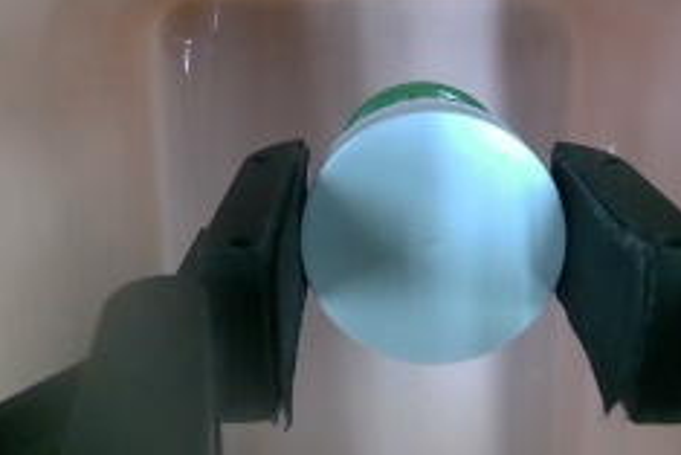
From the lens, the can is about 0.090 m away.
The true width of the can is 0.038 m.
